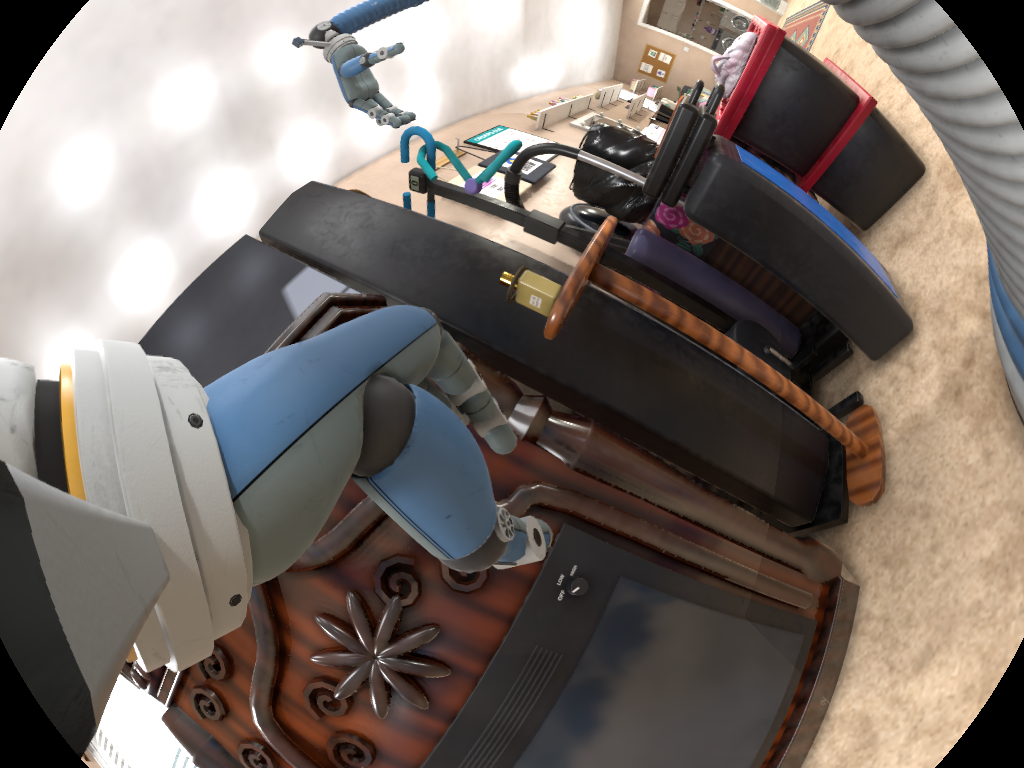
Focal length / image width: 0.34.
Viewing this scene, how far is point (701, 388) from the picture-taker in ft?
2.195

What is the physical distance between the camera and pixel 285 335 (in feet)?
1.395

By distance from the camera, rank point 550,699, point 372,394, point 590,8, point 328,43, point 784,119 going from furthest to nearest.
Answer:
point 590,8 → point 784,119 → point 328,43 → point 550,699 → point 372,394

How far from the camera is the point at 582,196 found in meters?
1.105

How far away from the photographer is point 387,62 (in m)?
1.152

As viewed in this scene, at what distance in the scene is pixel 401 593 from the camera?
349mm

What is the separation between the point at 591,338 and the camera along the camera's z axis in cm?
69.2

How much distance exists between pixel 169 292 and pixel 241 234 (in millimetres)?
395

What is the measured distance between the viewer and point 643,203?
3.298 feet

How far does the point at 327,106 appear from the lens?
3.466 feet

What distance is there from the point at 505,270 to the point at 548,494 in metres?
0.506

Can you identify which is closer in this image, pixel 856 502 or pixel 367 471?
pixel 367 471

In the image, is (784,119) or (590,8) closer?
(784,119)

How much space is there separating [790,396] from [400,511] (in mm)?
749

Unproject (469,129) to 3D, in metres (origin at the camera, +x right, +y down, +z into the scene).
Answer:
(-0.283, -1.696, 1.849)

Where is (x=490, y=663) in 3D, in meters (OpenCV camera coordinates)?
(-0.025, 0.331, 0.314)

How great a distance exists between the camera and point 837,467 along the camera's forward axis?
0.589m

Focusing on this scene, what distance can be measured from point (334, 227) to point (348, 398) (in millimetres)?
896

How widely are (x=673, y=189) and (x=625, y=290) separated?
334 millimetres

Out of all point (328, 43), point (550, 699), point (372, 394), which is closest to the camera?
point (372, 394)

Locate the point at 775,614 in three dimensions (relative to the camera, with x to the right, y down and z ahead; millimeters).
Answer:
(440, 385, 362)

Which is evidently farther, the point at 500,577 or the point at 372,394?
the point at 500,577

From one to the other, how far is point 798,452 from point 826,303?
0.376m
